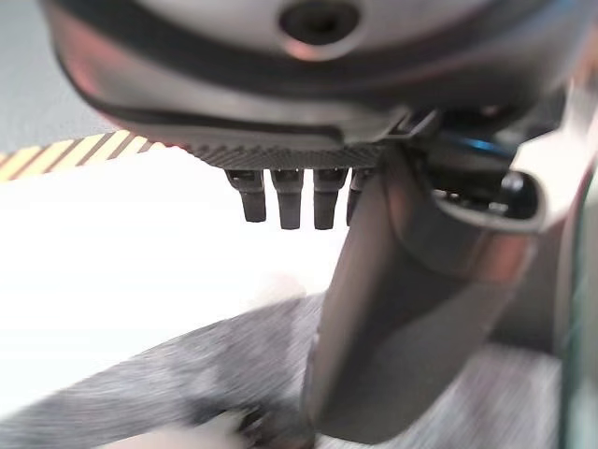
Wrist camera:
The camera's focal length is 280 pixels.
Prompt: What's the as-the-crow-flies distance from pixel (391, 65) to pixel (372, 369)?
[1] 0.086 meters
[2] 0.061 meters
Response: 2

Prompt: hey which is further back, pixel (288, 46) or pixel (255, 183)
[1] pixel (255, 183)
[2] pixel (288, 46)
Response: 1

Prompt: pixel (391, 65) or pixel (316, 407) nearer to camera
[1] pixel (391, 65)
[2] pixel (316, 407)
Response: 1

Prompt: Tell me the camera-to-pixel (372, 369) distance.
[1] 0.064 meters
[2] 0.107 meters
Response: 1

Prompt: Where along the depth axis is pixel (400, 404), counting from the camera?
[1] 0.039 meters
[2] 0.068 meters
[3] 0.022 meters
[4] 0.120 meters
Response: 2

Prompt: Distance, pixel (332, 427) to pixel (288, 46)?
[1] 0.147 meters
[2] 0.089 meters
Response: 2

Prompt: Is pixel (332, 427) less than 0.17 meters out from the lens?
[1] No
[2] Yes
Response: 2

